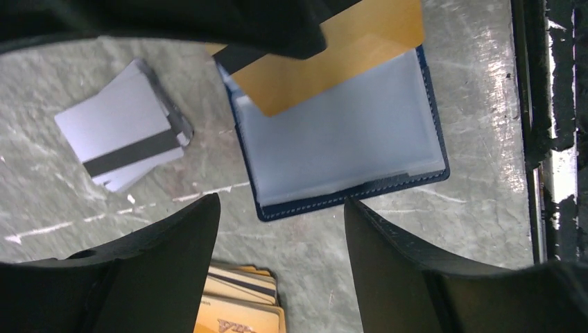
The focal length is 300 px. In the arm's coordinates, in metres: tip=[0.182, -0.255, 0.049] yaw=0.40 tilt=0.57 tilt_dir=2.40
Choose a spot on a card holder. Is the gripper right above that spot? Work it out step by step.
Card holder: pixel (385, 166)
Where the gripper would land: (293, 184)
Error right in the picture ~ 0.049 m
Error up in the picture ~ 0.015 m
Picture right, in the arm's axes = (cos(yaw), sin(yaw)) = (cos(0.40), sin(0.40)) = (0.921, 0.389)
Picture up, in the arm's axes = (-sin(yaw), cos(yaw)) = (-0.389, 0.921)
Move = error right * picture right + error up * picture up = 0.049 * (0.921, 0.389) + 0.015 * (-0.389, 0.921) = (0.039, 0.033) m
Goal = tip + move = (0.182, -0.255) + (0.039, 0.033) = (0.221, -0.222) m
Distance to move = sqrt(0.039**2 + 0.033**2) = 0.051 m
Lined up (within 0.02 m)? 0.051 >= 0.02, so no
